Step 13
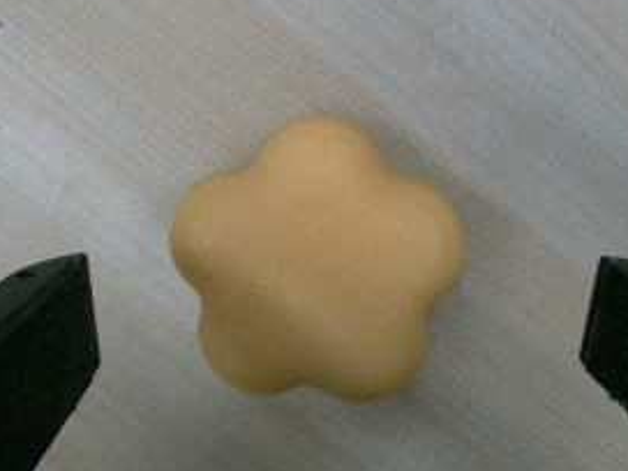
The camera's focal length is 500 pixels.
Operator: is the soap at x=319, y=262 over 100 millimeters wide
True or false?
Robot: False
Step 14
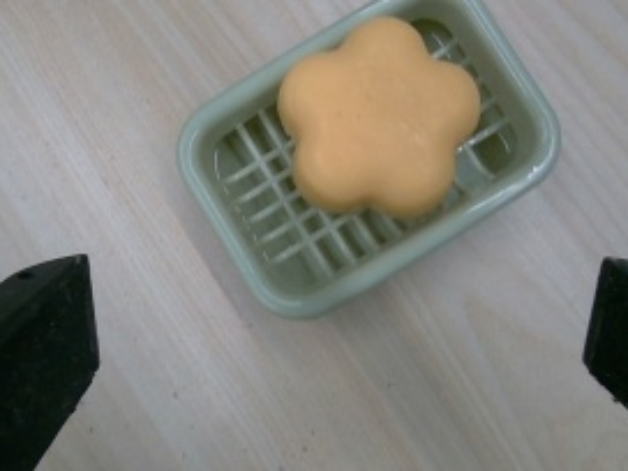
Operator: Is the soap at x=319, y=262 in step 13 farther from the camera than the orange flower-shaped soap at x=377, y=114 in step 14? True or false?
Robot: False
